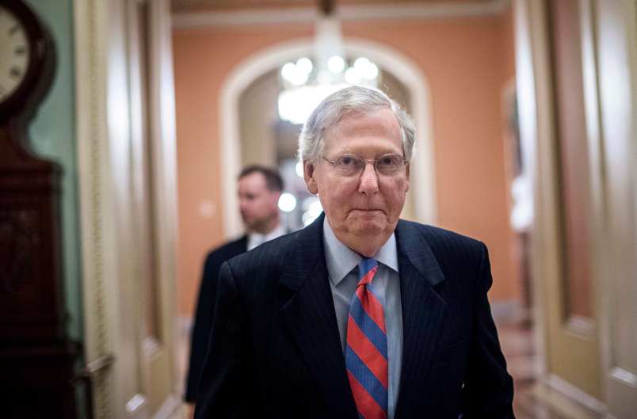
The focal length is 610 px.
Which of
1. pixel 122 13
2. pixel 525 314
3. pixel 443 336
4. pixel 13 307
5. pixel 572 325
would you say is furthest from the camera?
pixel 525 314

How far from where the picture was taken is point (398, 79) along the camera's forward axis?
31.8ft

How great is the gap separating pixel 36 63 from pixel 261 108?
8272 mm

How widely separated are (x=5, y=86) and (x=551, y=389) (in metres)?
3.77

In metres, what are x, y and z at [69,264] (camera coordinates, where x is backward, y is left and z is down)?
(-2.88, 1.18, 0.26)

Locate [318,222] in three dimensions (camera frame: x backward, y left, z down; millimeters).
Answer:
(-1593, -1, 35)

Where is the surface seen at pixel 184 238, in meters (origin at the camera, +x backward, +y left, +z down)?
(-8.78, 1.94, 0.41)

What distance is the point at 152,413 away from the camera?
3.46m

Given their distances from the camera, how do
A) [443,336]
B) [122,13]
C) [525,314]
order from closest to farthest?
[443,336]
[122,13]
[525,314]

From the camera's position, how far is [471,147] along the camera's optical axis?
888 cm

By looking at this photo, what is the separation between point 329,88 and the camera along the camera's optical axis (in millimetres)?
6645

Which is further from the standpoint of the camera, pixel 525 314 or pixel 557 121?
pixel 525 314

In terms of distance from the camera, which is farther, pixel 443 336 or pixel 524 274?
pixel 524 274

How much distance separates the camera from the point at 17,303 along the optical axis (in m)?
2.79

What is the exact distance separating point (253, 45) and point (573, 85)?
5.84 metres

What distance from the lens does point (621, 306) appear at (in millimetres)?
3074

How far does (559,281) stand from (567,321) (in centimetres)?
27

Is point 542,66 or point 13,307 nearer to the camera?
point 13,307

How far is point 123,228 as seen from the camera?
3104 mm

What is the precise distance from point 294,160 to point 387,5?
8.37 m

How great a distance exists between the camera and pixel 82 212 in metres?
2.86

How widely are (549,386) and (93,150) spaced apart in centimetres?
331

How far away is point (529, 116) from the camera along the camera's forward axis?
4367 mm
